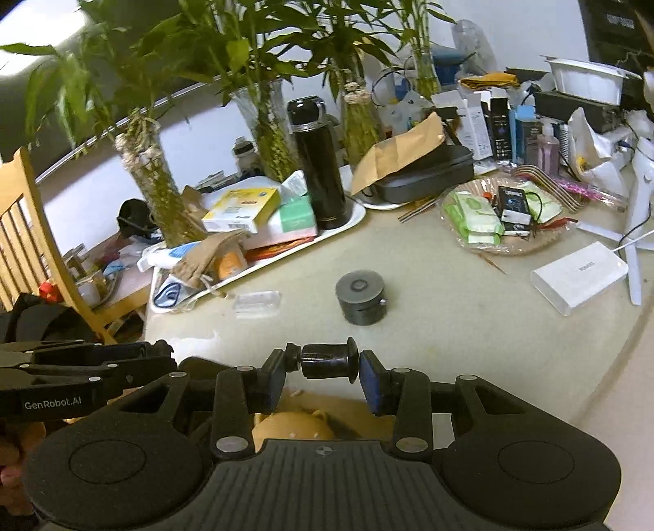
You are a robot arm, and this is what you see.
Q1. I'd like the distance from the camera to the counter at column 450, row 327. Measure in cm. Reply in plain English.
A1. 32.9 centimeters from the camera.

Q2. Do you know how wide the squat dark cylinder at column 361, row 298 is (cm)? Reply in plain English.
A2. 5.4 centimeters or so.

Q3. Please compare the short black adapter at column 329, row 362 and the squat dark cylinder at column 361, row 298 and say which is nearer to the camera. Reply in plain English.
A3. The short black adapter, it seems.

Q4. Let me know the depth of the white box at column 578, row 278. Measure in cm. Reply in plain English.
A4. I'd say 28.6 centimeters.

